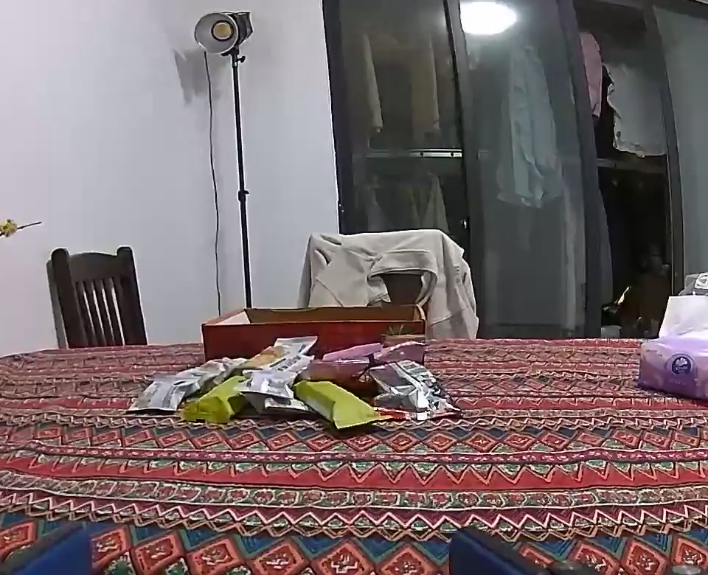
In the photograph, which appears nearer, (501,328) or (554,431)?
(554,431)

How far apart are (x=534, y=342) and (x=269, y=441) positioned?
2.174 ft

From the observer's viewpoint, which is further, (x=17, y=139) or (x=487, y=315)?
(x=487, y=315)

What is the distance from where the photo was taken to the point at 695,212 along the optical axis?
91.83 inches

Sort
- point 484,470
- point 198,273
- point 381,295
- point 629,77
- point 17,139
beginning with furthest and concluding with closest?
point 629,77, point 198,273, point 381,295, point 17,139, point 484,470

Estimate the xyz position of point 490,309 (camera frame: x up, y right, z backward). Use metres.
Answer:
(-0.082, 0.619, -2.438)

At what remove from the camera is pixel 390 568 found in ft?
0.874

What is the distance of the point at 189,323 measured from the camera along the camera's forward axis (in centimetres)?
198.8

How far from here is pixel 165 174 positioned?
6.070 ft

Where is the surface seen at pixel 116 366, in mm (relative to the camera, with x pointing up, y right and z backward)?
(-123, -391, -843)

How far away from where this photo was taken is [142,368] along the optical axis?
0.838 m

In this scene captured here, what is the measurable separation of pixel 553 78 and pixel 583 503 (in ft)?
8.154

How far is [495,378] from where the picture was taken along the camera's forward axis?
71.7 centimetres

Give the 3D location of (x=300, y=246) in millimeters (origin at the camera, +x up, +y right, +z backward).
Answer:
(173, -220, -2296)

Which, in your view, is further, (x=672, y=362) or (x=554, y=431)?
(x=672, y=362)

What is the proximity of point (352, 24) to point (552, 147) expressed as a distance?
41.85 inches

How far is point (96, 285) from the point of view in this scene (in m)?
1.339

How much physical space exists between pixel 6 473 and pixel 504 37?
2.635 m

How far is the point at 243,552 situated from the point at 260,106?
2201 mm

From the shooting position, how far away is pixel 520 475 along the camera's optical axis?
1.286 feet

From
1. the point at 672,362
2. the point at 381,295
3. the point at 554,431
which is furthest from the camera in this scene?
the point at 381,295

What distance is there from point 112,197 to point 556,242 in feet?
6.149

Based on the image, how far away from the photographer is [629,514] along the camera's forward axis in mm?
315
